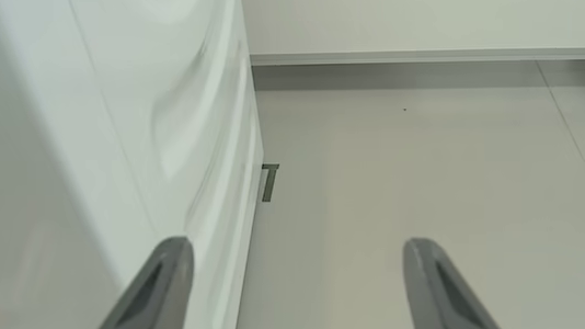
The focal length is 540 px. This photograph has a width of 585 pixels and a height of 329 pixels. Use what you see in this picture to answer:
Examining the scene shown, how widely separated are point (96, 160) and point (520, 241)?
1.839 feet

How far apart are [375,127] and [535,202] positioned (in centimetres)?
27.3

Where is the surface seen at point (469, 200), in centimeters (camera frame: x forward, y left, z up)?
(73.4, -23.6, -4.7)

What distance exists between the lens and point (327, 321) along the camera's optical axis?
590 millimetres

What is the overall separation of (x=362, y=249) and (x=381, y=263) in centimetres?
3.3

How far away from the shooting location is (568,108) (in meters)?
0.887

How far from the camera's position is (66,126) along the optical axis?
0.240 metres

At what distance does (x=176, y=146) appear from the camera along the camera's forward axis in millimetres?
402

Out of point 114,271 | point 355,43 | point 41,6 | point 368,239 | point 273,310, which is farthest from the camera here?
point 355,43

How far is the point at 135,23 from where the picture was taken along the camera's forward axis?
33.1cm

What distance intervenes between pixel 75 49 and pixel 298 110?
0.698 m

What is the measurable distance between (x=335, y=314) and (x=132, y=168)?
361mm

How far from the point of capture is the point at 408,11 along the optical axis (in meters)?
0.843

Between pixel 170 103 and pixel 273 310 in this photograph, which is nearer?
pixel 170 103

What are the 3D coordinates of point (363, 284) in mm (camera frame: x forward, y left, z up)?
(632, -82, -141)

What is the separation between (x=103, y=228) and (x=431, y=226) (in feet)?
1.664

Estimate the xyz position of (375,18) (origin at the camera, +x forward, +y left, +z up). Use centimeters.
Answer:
(85.1, -12.0, 21.8)

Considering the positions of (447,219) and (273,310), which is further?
(447,219)

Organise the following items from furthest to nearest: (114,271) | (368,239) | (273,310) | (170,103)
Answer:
(368,239), (273,310), (170,103), (114,271)

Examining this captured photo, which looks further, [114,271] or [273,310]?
[273,310]

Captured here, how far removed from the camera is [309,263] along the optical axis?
663mm

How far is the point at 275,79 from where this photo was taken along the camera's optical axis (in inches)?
40.54

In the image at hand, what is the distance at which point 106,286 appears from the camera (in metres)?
0.289
